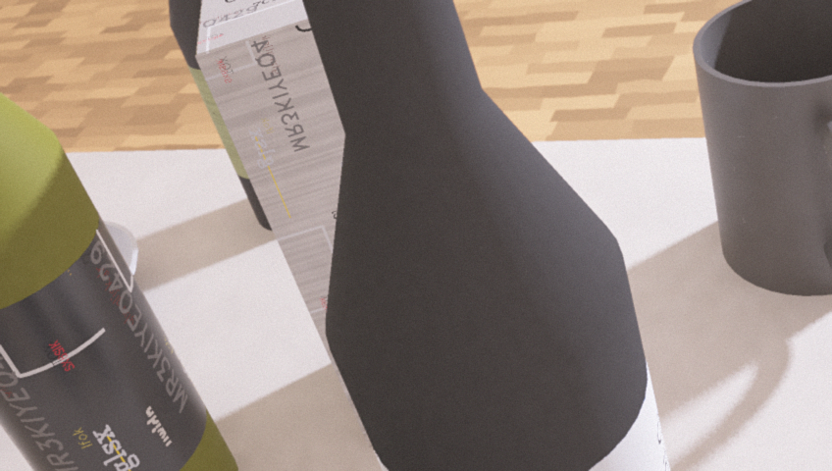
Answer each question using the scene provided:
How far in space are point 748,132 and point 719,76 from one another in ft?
0.089

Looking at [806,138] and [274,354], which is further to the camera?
[274,354]

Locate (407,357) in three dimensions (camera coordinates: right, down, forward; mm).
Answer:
(-2, 27, 240)

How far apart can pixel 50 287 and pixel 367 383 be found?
0.635 feet

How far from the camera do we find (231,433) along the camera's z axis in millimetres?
533

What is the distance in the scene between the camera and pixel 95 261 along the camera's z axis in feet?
1.360

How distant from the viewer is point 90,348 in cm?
41.7

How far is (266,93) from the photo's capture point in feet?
1.289

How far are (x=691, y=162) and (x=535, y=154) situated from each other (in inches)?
15.03

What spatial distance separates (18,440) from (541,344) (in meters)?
0.282

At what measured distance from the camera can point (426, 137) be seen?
0.740 feet

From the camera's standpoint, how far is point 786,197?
0.468 m

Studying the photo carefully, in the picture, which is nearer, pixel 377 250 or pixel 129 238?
pixel 377 250

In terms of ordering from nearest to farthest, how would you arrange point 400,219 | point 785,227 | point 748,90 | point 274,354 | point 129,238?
point 400,219, point 748,90, point 785,227, point 274,354, point 129,238

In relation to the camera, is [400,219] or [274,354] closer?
[400,219]

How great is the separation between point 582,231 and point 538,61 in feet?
6.266

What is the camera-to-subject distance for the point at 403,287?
9.29 inches

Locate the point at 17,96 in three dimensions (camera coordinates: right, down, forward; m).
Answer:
(-1.006, -0.350, 2.735)

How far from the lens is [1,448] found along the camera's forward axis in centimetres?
57.3

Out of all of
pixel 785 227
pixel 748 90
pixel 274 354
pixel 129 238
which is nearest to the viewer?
pixel 748 90

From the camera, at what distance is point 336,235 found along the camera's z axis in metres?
0.254

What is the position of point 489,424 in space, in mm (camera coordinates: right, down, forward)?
(16, 42, 243)
